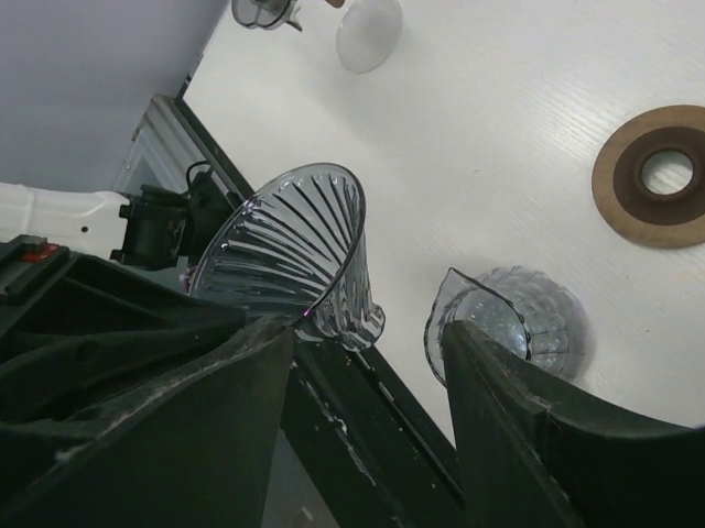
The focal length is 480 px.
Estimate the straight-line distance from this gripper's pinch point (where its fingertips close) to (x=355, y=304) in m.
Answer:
0.081

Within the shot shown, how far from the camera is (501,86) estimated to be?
40.8 cm

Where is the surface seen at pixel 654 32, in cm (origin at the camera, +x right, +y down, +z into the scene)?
(22.3, -17.1, 33.6)

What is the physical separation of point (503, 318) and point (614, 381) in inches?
4.53

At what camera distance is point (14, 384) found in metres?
0.144

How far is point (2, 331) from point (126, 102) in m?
0.694

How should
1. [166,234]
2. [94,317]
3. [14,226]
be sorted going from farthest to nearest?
[166,234], [14,226], [94,317]

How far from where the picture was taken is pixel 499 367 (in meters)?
0.095

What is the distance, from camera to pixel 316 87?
1.791 feet

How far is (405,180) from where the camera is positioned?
1.528 ft

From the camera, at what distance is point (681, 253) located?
321mm

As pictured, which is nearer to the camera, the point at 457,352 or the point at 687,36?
the point at 457,352

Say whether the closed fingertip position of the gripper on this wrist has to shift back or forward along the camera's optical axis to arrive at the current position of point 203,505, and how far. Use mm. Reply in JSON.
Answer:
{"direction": "back", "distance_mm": 73}

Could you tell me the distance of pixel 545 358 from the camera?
0.315 m

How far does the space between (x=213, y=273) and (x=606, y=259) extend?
283 millimetres

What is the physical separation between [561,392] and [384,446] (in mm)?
416

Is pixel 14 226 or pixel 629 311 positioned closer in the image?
pixel 629 311

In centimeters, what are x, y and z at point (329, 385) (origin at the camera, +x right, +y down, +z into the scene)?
(-2.4, 13.1, 51.3)

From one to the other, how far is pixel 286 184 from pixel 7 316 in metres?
0.137

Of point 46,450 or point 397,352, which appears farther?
point 397,352

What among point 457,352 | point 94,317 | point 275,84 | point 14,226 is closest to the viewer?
point 457,352

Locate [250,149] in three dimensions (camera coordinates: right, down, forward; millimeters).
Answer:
(-130, -147, 613)

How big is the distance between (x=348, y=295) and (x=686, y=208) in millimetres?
250

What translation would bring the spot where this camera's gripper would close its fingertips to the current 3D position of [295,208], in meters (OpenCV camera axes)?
(-0.034, -0.047, 0.106)

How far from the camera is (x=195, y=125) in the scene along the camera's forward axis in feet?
2.277

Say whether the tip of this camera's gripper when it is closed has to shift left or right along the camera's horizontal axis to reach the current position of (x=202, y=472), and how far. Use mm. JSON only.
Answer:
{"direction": "left", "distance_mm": 28}

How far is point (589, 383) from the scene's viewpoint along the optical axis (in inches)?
13.94
